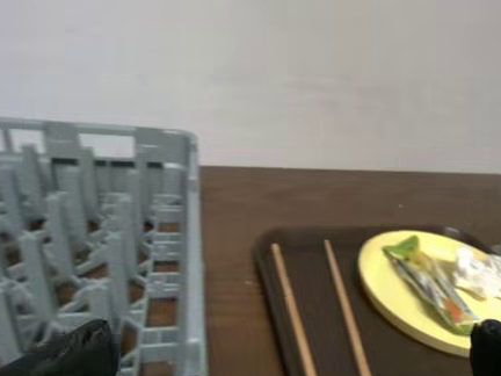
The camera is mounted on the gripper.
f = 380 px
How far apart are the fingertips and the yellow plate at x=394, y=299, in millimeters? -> 310
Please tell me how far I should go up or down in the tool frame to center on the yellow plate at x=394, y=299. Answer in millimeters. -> 178 down
